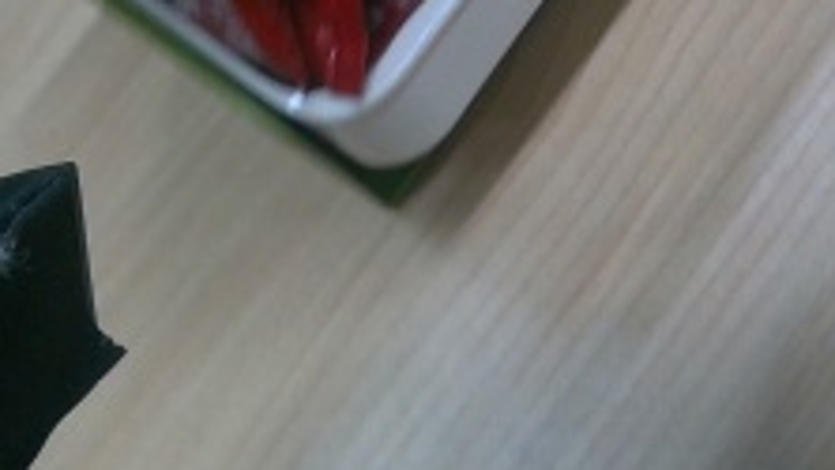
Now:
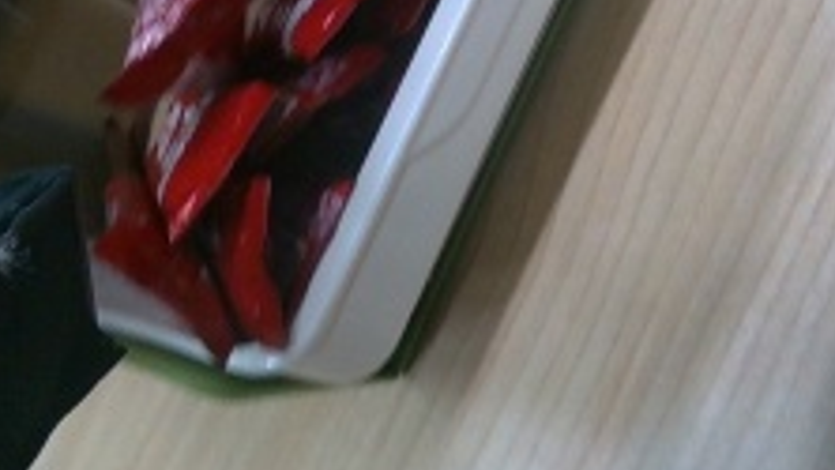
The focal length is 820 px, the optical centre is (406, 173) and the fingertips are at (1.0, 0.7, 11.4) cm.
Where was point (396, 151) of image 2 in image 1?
out of view
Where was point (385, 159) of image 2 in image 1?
out of view
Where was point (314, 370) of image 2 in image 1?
[354, 142]
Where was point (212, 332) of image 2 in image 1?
[287, 69]
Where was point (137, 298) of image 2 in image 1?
[223, 15]
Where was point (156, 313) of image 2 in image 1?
[236, 38]
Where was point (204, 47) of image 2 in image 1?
out of view
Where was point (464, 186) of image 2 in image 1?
out of view
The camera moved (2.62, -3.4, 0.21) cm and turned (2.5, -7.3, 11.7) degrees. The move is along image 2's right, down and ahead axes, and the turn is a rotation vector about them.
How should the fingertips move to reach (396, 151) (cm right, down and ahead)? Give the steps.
In image 1: out of view, so can't triangulate
Depth by eye ≈ 12.7 cm
Right of the camera = (x − centre x) × depth ÷ focal length = (396 − 406) × 12.7 ÷ 820 = -0.2 cm
Down from the camera = (y − centre y) × depth ÷ focal length = (151 − 173) × 12.7 ÷ 820 = -0.3 cm
Offset = (right, down, depth) − fingertips = (-0.2, -0.3, 12.7) − (1.0, 0.7, 11.4) = (-1.2, -1.0, 1.3) cm
If I closed now, would that point be between the fingertips? no
